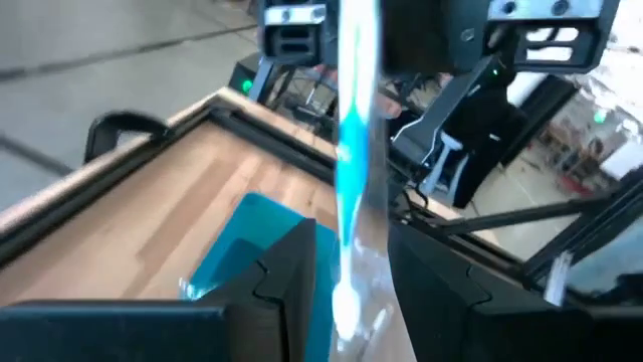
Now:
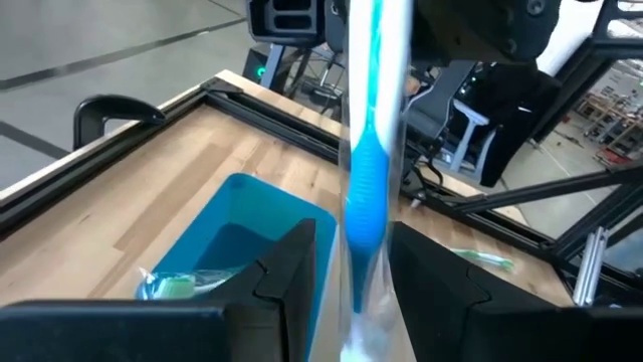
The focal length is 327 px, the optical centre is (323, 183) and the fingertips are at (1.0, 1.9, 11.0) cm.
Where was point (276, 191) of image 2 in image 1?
[282, 209]
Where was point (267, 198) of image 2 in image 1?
[274, 215]
